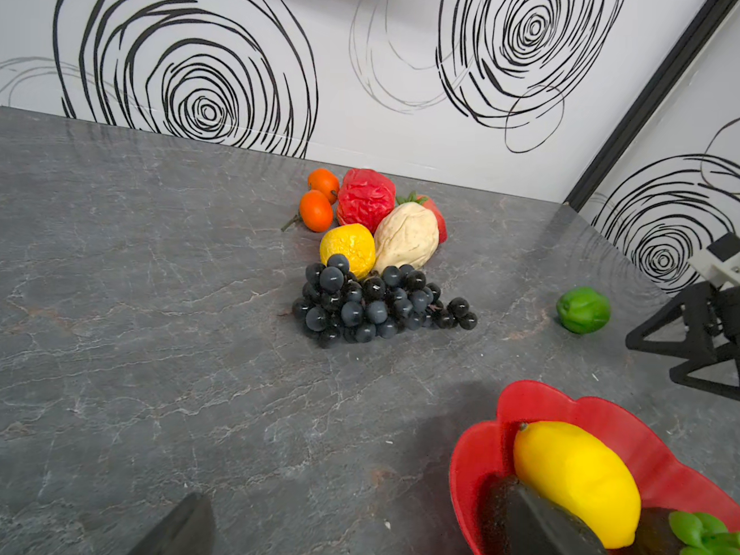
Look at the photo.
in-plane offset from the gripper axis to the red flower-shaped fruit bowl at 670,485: 24 centimetres right, 17 centimetres down
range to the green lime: 45 centimetres
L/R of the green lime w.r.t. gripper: right
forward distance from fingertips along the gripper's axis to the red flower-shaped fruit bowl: 13 centimetres
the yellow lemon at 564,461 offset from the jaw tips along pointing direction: 11 centimetres
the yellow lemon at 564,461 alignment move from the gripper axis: 13 centimetres right, 12 centimetres down
